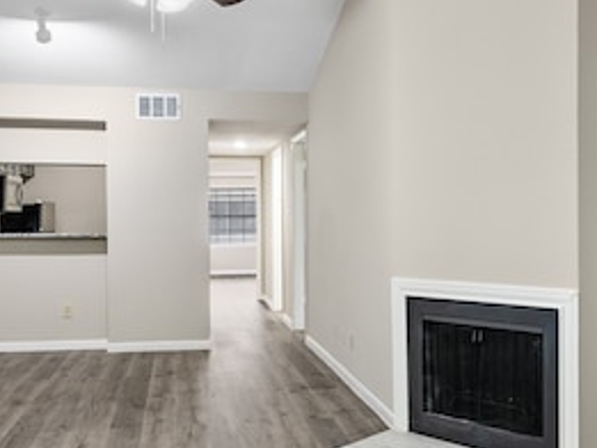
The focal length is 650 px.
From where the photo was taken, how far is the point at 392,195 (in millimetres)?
3760

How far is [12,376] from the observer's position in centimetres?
512

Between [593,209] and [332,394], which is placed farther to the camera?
[332,394]

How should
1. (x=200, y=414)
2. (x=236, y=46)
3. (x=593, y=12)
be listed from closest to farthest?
(x=593, y=12) → (x=200, y=414) → (x=236, y=46)

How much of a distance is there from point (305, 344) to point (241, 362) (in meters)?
0.91

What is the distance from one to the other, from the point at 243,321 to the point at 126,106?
9.86 feet

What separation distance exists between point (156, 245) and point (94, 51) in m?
1.80

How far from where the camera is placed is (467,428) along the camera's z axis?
134 inches

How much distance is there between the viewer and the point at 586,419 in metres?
3.03

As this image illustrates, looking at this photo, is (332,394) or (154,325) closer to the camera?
(332,394)

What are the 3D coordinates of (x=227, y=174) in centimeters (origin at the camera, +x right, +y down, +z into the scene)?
(-138, -98, 1270)

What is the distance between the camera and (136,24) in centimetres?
500

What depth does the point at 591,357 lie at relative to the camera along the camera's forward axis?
3025mm

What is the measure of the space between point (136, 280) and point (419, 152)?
3365 millimetres

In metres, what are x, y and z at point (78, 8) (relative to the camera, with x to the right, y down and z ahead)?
(-1.60, -1.59, 4.72)

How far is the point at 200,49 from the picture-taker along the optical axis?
537 centimetres

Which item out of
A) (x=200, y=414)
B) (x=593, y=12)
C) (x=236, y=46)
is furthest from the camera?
(x=236, y=46)

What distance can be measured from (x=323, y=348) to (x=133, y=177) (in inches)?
91.3

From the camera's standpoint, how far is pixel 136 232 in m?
5.98

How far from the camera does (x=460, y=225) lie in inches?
134

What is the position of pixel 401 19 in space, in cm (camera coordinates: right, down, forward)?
(60, -118, 368)

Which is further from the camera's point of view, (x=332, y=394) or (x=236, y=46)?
(x=236, y=46)

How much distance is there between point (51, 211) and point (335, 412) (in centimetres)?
393
